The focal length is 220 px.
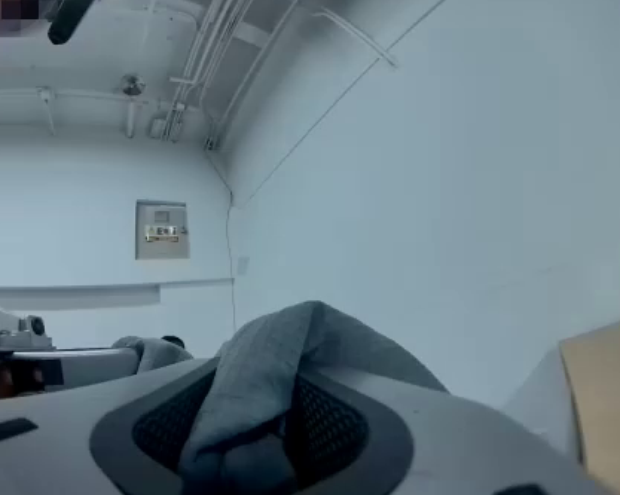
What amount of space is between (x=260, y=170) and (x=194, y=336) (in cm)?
144.5

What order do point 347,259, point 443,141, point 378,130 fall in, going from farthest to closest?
point 347,259 > point 378,130 > point 443,141

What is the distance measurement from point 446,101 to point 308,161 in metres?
0.806

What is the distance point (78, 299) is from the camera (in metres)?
1.093

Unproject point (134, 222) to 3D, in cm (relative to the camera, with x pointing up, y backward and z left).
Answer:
(20.7, -143.4, 138.4)

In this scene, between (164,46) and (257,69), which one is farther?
(257,69)

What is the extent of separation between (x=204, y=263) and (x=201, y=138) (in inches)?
53.81

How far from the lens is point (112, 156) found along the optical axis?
141.3 centimetres

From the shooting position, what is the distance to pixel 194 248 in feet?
5.581

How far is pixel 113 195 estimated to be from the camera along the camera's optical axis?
1365 millimetres

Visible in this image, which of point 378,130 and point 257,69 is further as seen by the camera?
point 257,69

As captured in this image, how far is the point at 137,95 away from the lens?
4.199ft

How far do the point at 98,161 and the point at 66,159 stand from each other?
0.301 meters

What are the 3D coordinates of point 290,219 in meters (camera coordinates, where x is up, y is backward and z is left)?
(0.189, -1.490, 0.126)

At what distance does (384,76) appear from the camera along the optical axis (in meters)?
0.930

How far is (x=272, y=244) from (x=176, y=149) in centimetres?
142.7

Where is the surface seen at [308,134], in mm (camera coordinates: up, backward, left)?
(704, -1325, -10)

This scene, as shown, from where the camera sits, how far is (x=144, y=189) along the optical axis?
155.4 cm

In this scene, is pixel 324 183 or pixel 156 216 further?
pixel 156 216

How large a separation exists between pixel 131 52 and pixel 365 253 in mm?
2107

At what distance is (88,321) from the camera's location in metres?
1.109

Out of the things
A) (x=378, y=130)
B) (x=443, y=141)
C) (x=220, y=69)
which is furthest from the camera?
(x=220, y=69)

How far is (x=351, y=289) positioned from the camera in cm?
116.2
